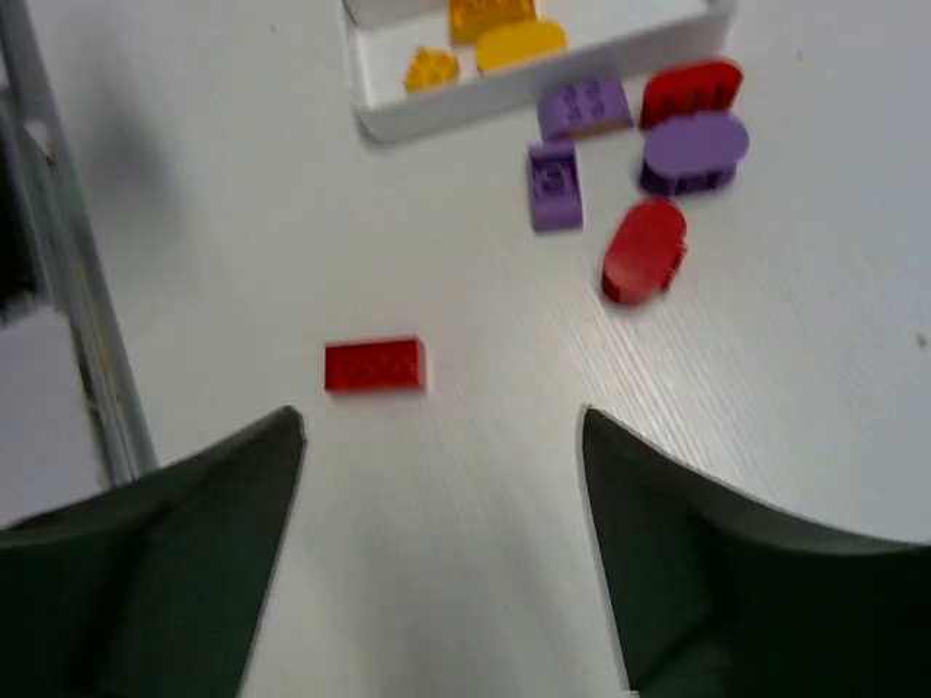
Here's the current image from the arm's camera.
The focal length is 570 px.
[request] If the plain purple lego located at (550,173) and the red rectangular lego located at (386,364) swapped places, would the plain purple lego located at (550,173) end up farther left in the picture?
[reply] yes
[request] If columns are counted from the image's right edge, is the plain purple lego located at (550,173)'s column number minus the red rectangular lego located at (386,364)'s negative or positive?
[reply] negative
